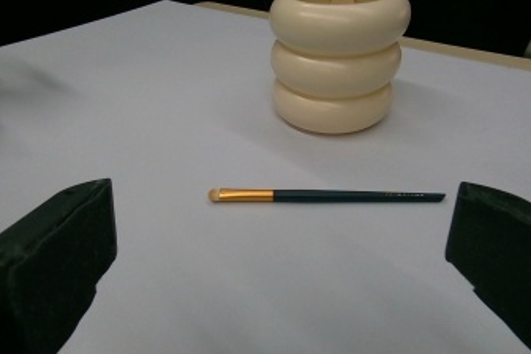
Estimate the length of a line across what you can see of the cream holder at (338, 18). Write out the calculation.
Actual span ~ 9.7 cm
Opposite edges: (271, 56), (400, 56)
Span in the image = 400 - 271 = 129 px
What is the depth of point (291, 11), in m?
0.237
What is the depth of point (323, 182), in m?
0.236
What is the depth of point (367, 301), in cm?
16.7
